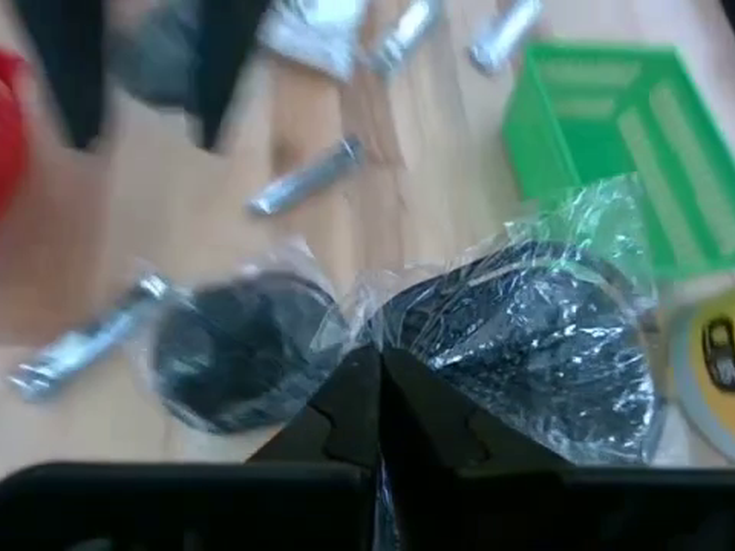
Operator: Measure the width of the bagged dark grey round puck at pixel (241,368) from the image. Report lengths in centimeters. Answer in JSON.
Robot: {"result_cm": 8.0}
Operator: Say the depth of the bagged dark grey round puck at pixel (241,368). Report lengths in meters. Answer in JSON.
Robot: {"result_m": 0.237}
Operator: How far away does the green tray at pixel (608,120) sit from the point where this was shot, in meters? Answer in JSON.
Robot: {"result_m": 0.346}
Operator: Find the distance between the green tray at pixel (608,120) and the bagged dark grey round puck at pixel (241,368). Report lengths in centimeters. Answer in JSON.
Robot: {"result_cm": 30.3}
